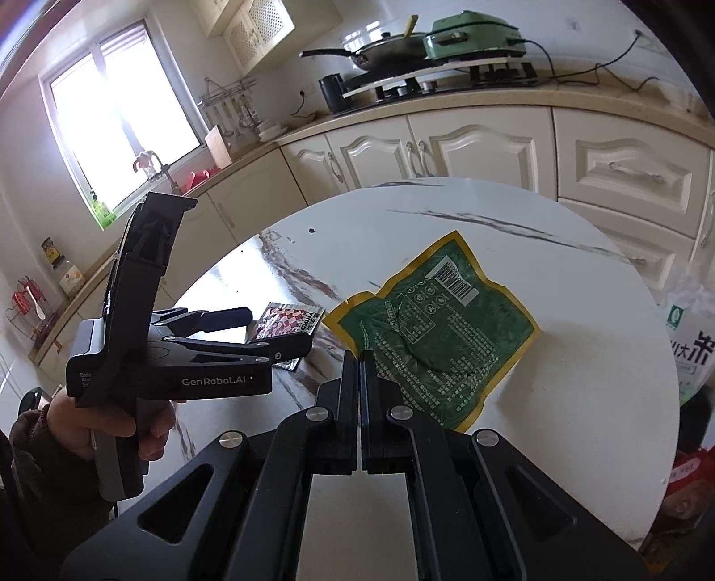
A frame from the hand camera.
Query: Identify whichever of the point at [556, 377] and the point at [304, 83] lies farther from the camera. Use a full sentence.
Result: When the point at [556, 377] and the point at [304, 83] are compared by camera distance, the farther is the point at [304, 83].
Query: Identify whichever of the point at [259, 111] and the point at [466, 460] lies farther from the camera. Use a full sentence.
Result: When the point at [259, 111] and the point at [466, 460] are compared by camera distance, the farther is the point at [259, 111].
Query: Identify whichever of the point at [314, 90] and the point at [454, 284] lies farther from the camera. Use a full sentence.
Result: When the point at [314, 90] and the point at [454, 284] are compared by camera distance, the farther is the point at [314, 90].
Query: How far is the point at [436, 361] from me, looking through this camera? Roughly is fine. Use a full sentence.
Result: From the viewpoint of this photo, the point at [436, 361] is 13 centimetres away.
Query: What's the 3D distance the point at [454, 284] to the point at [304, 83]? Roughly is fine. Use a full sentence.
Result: From the point at [454, 284] to the point at [304, 83] it is 195 centimetres.
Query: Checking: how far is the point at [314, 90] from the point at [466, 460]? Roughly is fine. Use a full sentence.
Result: Measured in 3D, the distance from the point at [314, 90] to the point at [466, 460] is 196 centimetres.
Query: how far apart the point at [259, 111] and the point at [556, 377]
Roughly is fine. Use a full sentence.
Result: As the crow flies, the point at [259, 111] to the point at [556, 377] is 203 centimetres.
